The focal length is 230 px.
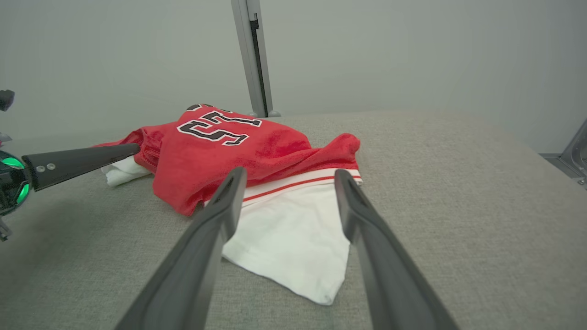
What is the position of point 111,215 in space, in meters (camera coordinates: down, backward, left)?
(0.054, -0.225, 0.187)

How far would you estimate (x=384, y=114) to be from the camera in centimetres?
38.1

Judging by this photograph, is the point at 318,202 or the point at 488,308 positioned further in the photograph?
the point at 318,202

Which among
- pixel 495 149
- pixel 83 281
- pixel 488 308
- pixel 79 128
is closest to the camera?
pixel 488 308

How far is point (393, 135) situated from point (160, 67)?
63.9 cm

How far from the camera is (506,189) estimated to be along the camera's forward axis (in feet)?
0.736

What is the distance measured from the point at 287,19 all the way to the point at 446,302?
2.001 ft

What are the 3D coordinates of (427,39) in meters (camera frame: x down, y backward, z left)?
(-0.315, -0.559, -0.341)

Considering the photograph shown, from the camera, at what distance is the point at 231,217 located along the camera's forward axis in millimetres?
83

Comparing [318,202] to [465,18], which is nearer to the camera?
[318,202]

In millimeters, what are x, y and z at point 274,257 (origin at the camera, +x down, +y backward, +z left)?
(75, -175, 15)

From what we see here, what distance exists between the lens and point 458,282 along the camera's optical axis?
0.157m

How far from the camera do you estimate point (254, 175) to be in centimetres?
21.7

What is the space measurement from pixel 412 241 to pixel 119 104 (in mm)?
855

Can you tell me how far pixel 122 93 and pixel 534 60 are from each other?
118.1 centimetres

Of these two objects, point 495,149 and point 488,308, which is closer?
point 488,308

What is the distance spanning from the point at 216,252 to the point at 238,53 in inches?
24.63

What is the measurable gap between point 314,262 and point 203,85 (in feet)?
2.062

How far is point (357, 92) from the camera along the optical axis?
649 millimetres

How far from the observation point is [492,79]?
24.03 inches

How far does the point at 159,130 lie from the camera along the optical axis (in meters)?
0.247

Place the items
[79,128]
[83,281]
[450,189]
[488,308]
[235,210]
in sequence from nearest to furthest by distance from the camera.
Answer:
[235,210], [488,308], [83,281], [450,189], [79,128]

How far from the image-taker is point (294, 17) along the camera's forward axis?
0.543 metres
